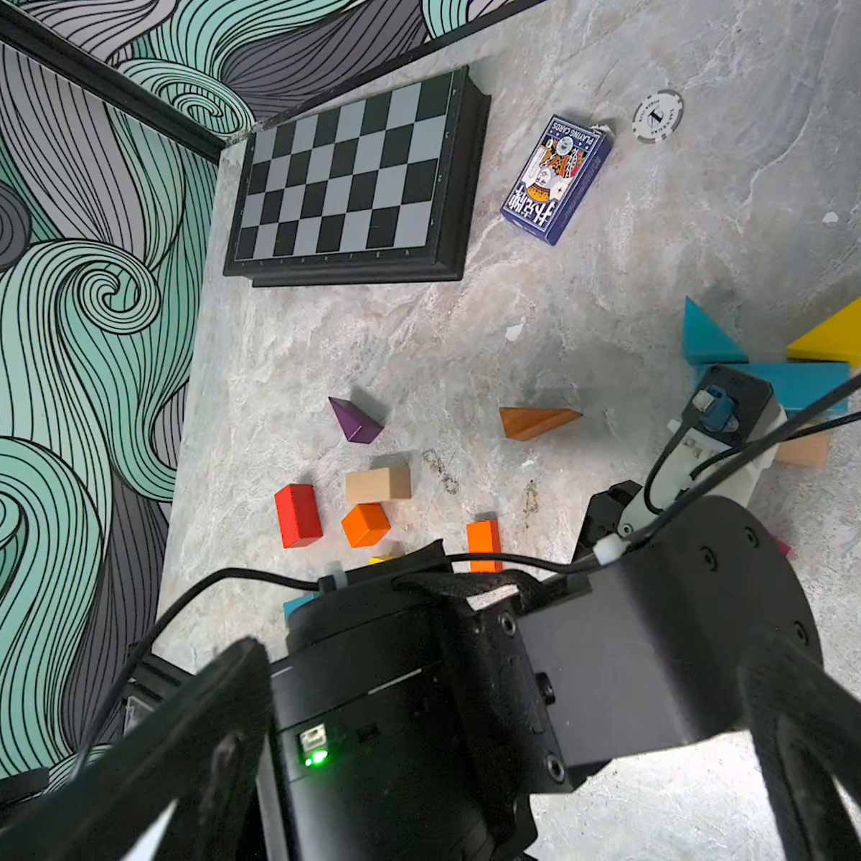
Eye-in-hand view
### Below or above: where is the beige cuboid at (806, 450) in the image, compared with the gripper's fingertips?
The beige cuboid at (806, 450) appears above the gripper's fingertips in the image.

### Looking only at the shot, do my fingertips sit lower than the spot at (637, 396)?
Yes.

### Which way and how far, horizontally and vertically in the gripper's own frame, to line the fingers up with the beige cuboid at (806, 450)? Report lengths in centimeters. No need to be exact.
You'd move 19cm to the right and 6cm down.

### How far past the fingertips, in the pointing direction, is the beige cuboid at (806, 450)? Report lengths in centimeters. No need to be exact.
Around 21cm forward.

